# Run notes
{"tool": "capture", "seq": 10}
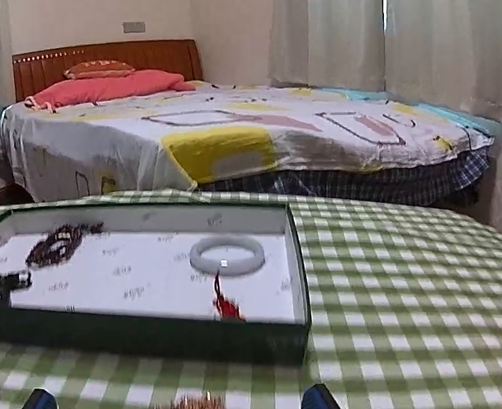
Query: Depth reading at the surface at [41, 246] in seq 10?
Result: 372mm.
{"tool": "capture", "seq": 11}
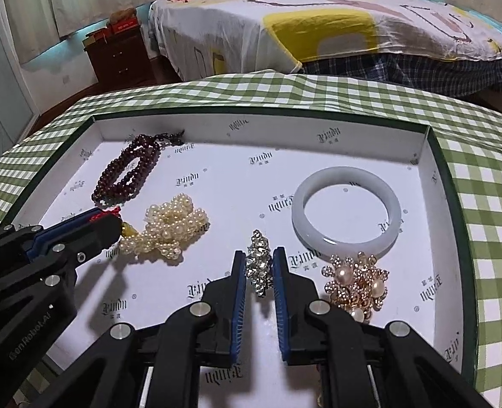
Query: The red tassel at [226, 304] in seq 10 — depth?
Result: 265mm.
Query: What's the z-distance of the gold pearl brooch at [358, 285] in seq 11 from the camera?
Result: 112mm.
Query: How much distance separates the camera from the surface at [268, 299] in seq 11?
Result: 129mm.
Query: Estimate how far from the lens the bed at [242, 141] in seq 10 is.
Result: 698mm.
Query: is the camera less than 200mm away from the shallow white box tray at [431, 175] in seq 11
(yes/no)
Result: Yes.
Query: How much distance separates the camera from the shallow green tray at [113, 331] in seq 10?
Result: 225mm.
